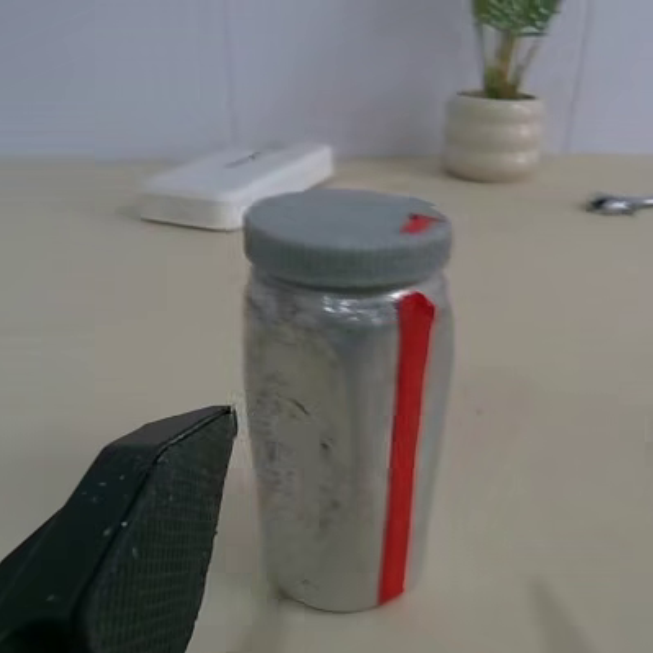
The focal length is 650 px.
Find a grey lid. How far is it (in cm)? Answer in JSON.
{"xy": [347, 236], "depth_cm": 13.9}
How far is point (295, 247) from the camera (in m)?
0.137
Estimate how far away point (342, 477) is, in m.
0.161
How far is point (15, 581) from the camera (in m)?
0.060
